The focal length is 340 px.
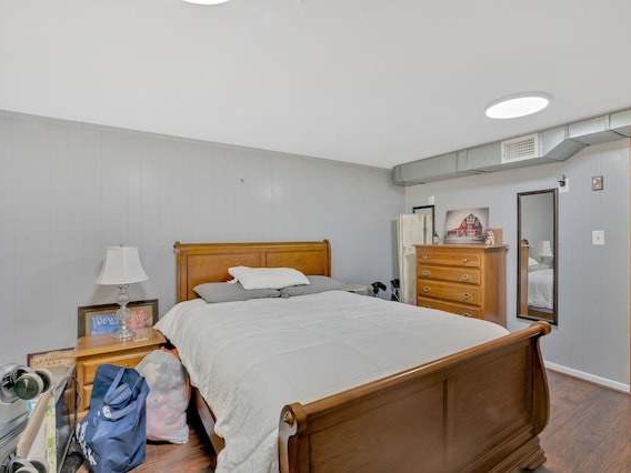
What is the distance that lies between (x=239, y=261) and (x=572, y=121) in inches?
125

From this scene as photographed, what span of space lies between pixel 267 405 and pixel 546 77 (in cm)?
226

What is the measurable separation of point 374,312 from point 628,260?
2.15 m

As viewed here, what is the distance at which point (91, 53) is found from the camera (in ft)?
5.63

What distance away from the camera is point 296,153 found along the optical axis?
3779 millimetres

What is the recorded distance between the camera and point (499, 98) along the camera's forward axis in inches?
86.8

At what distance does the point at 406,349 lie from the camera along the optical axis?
166 centimetres

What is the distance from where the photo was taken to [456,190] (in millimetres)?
4114

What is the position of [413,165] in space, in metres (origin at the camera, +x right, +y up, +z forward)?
(1.24, 0.89, 4.21)

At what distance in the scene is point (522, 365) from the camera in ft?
6.16

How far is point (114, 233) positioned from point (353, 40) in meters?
2.45

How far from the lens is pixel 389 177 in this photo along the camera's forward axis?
464 centimetres

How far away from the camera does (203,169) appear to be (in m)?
3.31

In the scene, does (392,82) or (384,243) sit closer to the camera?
(392,82)

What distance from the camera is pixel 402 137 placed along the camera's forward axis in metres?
3.17

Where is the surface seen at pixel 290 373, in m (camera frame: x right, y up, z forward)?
(-0.10, -0.57, 1.40)

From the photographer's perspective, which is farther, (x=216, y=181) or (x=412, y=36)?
(x=216, y=181)

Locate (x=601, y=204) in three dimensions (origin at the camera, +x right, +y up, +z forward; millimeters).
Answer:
(2455, 272, 2828)

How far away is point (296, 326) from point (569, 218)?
2.74m

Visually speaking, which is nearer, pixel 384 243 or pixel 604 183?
pixel 604 183

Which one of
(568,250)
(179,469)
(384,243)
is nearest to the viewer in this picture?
(179,469)

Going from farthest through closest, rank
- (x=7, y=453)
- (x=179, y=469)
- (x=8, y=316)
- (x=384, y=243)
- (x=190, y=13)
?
(x=384, y=243) → (x=8, y=316) → (x=179, y=469) → (x=190, y=13) → (x=7, y=453)

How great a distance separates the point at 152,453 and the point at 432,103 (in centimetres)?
291
